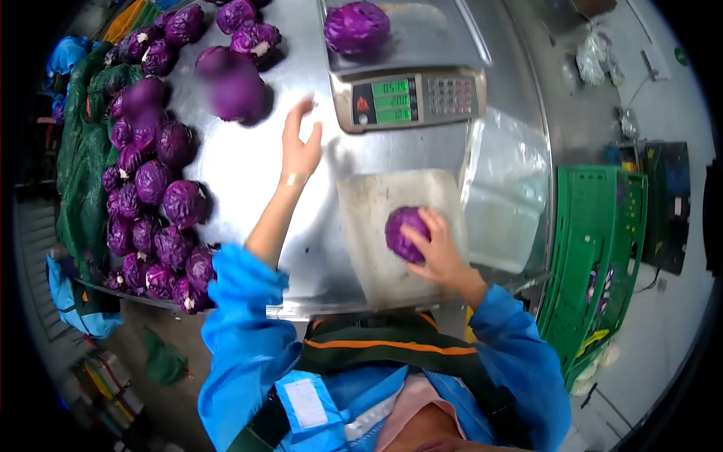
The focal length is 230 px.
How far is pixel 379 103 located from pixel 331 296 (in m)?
0.45

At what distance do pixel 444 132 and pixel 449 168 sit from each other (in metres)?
0.09

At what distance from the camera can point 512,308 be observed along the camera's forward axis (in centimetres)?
33.3

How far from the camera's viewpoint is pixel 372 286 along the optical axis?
1.711ft

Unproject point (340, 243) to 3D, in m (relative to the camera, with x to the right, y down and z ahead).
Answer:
(-0.066, 0.056, 0.526)

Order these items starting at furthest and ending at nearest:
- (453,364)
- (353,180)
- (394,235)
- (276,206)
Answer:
(353,180)
(394,235)
(276,206)
(453,364)

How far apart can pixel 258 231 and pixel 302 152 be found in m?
0.12

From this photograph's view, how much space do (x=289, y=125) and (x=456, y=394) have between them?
395 millimetres

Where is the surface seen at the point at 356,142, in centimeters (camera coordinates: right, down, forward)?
(-2.8, -16.4, 47.8)

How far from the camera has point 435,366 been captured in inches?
8.77

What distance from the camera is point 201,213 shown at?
463 mm

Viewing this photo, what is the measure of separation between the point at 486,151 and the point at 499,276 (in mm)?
334

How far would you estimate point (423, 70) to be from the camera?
1.265 feet

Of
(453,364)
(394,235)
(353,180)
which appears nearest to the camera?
(453,364)

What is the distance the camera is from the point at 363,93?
40.6 cm

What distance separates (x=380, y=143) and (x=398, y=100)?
102 mm

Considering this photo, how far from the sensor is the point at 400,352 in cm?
24.2

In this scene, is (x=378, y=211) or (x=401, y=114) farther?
(x=378, y=211)

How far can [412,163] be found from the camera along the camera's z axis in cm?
50.4

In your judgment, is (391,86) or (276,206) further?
(391,86)

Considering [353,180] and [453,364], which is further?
[353,180]

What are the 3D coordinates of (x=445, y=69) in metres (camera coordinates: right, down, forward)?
(0.155, -0.307, 0.384)

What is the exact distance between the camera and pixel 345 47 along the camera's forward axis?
0.30 meters
